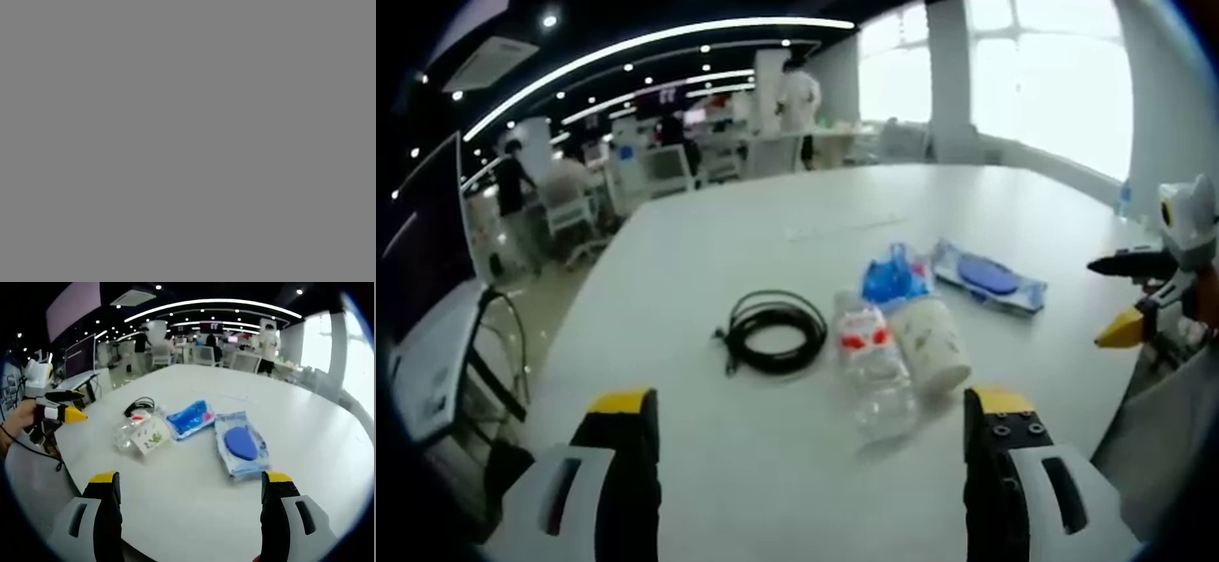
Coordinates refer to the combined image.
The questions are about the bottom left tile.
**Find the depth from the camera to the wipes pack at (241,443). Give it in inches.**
10.4in

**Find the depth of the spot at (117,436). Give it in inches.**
12.0in

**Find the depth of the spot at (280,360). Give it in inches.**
88.9in

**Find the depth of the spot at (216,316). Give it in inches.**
160.5in

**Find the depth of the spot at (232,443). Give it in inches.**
10.5in

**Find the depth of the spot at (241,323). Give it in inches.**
154.9in

